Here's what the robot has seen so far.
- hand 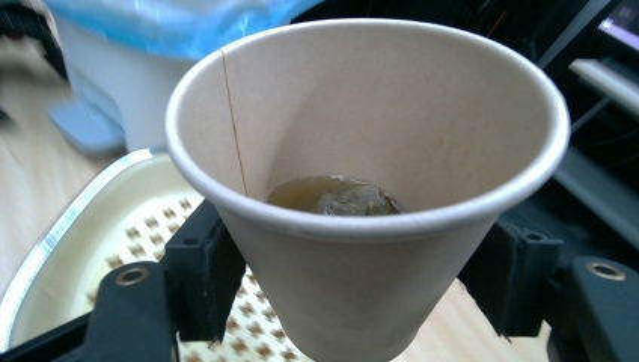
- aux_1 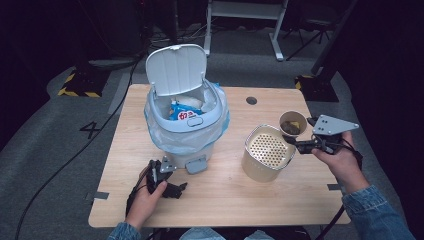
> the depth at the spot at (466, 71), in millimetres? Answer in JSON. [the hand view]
{"value_mm": 76}
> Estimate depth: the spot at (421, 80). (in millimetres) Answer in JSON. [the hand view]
{"value_mm": 86}
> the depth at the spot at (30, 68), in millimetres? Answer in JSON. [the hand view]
{"value_mm": 361}
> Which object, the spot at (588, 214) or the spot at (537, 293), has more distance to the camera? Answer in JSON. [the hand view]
{"value": "spot at (588, 214)"}
